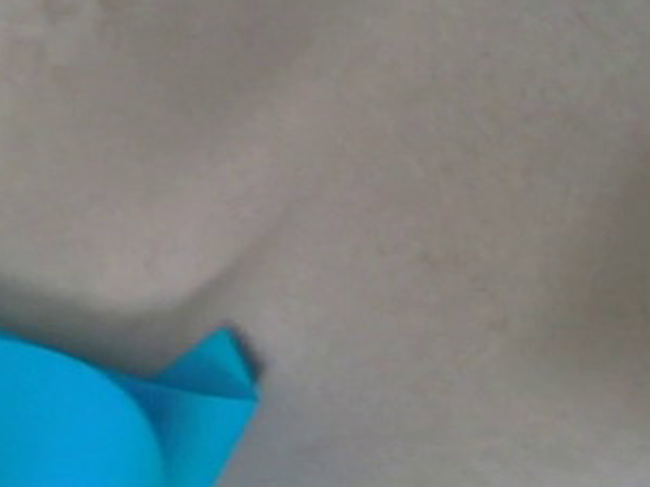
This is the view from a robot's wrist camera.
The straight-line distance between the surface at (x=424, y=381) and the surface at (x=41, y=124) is 78mm.
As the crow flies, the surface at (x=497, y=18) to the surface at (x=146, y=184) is 61mm.
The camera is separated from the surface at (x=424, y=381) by 125mm.
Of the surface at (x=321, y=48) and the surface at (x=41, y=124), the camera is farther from the surface at (x=41, y=124).
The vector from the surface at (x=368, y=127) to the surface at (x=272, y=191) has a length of 19mm.
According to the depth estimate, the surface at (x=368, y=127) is 118mm from the camera.
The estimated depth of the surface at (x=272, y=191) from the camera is 127mm.
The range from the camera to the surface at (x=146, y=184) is 137mm.
